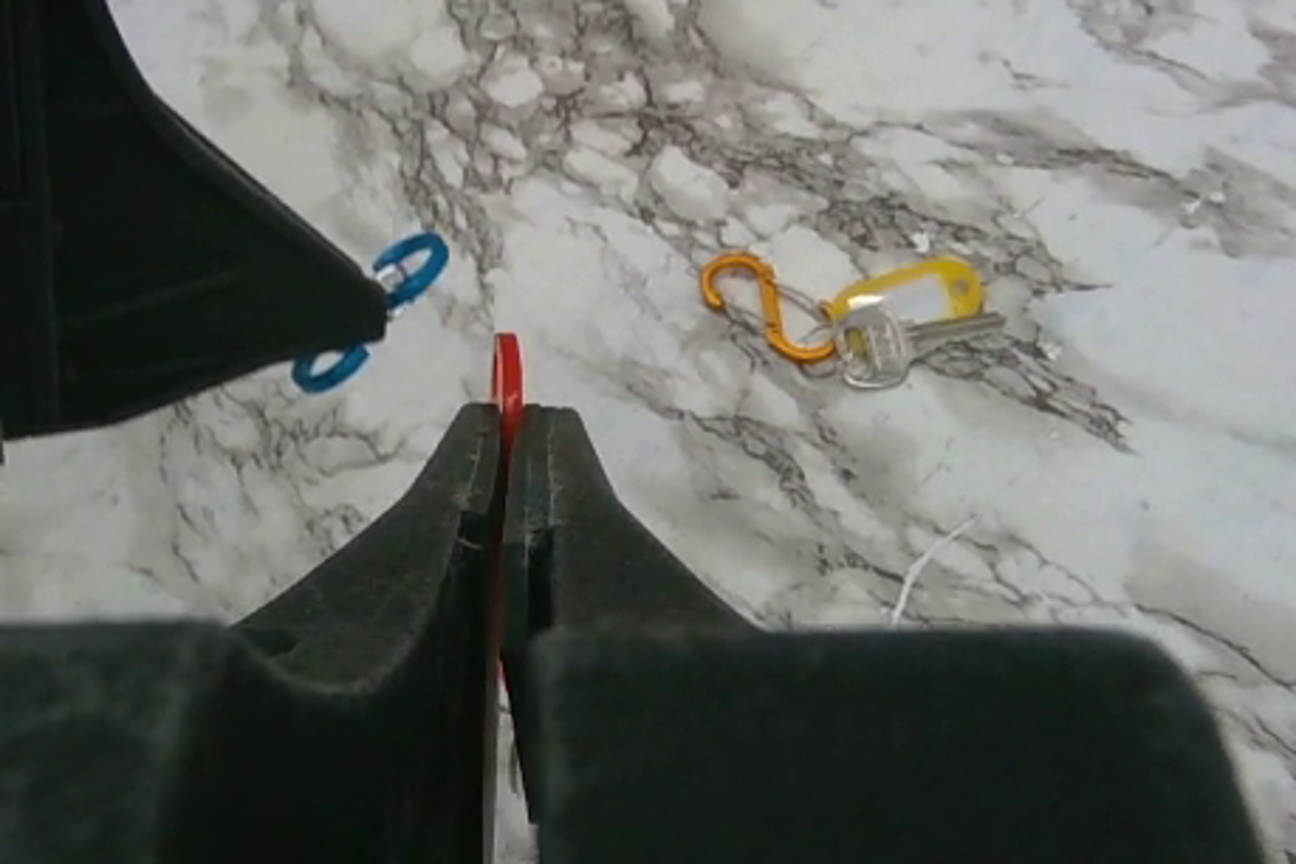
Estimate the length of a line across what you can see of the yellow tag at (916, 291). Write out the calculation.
Physical span: about 4.9 cm
Edges: (830, 300), (985, 285)
Apparent span = sqrt((985 - 830)^2 + (300 - 285)^2) = 156 px
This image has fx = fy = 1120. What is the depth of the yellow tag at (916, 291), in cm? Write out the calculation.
Distance = focal length * physical span / apparent span = 1120 * 4.9 / 156 = 35.2 cm
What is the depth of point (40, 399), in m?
0.199
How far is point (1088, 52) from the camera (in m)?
0.407
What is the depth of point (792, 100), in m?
0.416
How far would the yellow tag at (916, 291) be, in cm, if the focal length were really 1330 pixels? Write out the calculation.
Distance = focal length * physical span / apparent span = 1330 * 4.9 / 156 = 41.8 cm
